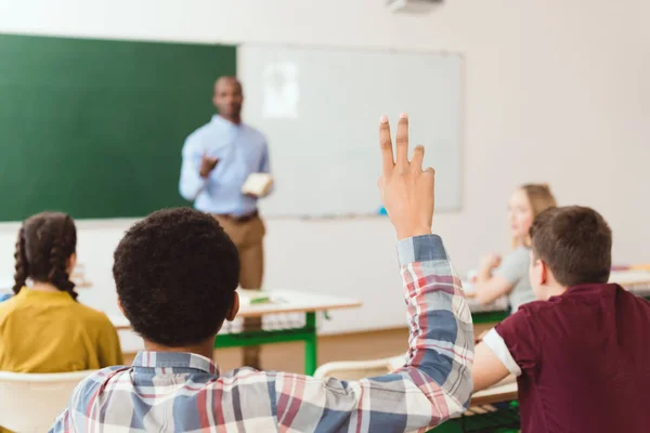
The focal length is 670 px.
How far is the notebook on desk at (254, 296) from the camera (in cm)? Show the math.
Opposite edges: (238, 296), (270, 300)
Actual size ≈ 14.8 cm
Apparent size = √((270 − 238)² + (300 − 296)²) = 32 px
Depth = focal length × actual size ÷ apparent size = 670 × 14.8 ÷ 32 = 309.9 cm
